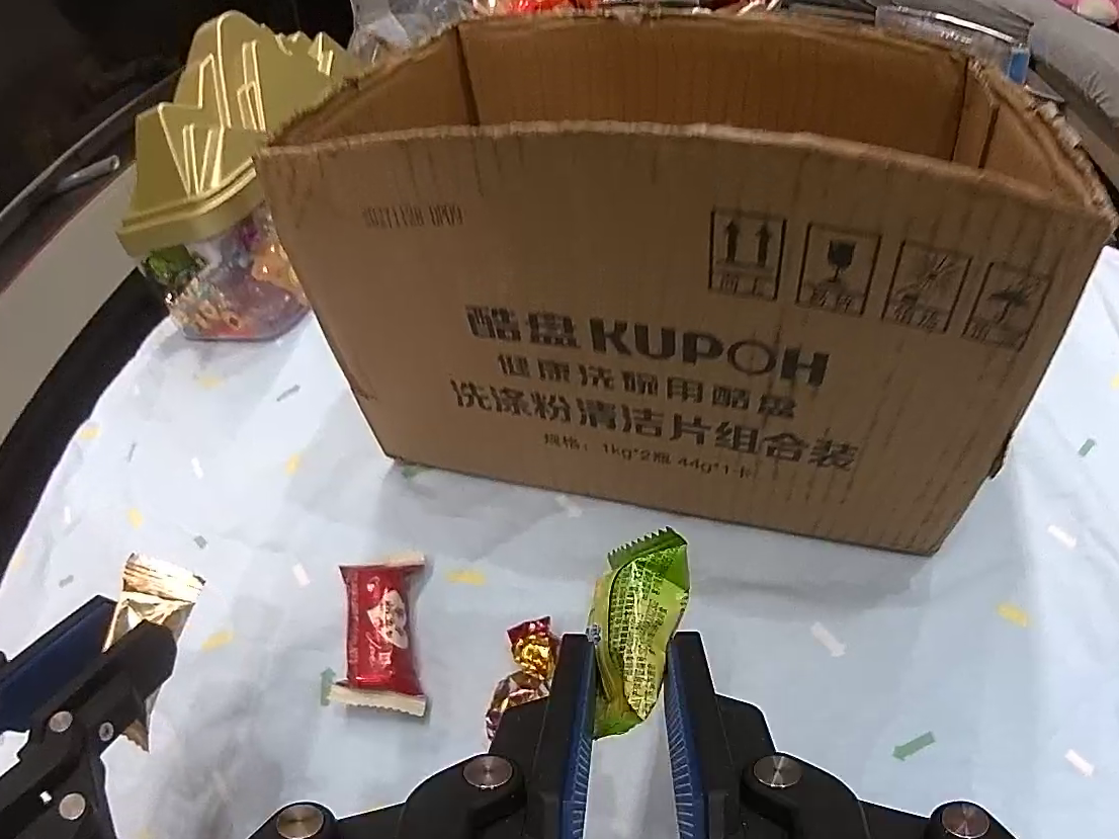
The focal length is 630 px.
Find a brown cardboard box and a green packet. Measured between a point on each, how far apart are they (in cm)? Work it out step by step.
Brown cardboard box: at (773, 273), depth ~ 13.6 cm
Green packet: at (638, 602), depth ~ 11.6 cm
Offset across the image ~ 7.8 cm
Depth offset = 13.6 - 11.6 = 2.0 cm
Straight-line distance = sqrt(offset across the image**2 + depth offset**2) = sqrt(7.8**2 + 2.0**2) = 8.1 cm
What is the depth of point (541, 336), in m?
0.174
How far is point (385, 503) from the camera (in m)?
0.249
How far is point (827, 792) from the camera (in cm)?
6.8
